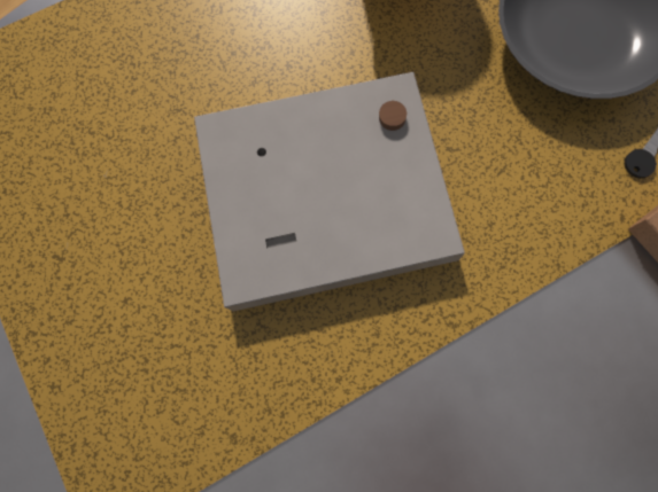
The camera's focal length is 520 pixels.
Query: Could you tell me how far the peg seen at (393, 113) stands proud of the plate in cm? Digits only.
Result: 0.7
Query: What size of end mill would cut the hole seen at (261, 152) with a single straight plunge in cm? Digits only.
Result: 0.6
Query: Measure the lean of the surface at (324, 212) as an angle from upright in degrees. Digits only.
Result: 90
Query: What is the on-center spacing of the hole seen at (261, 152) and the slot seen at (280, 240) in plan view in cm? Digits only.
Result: 5.6
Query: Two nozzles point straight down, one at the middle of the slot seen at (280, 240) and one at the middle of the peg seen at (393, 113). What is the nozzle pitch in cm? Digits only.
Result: 10.0
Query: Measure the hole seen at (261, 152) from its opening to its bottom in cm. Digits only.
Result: 0.8
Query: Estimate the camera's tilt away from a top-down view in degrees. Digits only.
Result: 14
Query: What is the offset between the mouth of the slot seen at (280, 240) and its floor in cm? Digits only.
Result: 0.4
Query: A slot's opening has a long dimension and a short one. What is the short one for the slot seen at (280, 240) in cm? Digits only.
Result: 0.6
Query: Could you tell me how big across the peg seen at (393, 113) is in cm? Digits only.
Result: 1.7
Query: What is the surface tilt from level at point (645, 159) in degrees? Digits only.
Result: 0
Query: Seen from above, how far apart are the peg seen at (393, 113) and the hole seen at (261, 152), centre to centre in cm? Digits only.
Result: 8.1
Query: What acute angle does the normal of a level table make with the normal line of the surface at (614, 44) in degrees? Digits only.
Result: 0
